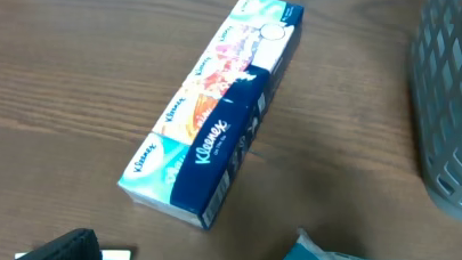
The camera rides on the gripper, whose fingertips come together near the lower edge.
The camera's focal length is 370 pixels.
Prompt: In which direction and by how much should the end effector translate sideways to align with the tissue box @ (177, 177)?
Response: Left 7.9 cm

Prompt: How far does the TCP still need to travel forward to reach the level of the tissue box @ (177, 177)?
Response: About 17.8 cm

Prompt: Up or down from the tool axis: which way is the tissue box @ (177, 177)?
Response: Down

